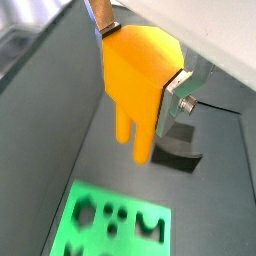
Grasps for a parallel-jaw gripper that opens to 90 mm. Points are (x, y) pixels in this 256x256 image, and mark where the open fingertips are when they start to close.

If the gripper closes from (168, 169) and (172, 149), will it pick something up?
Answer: Yes

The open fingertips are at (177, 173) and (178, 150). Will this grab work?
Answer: Yes

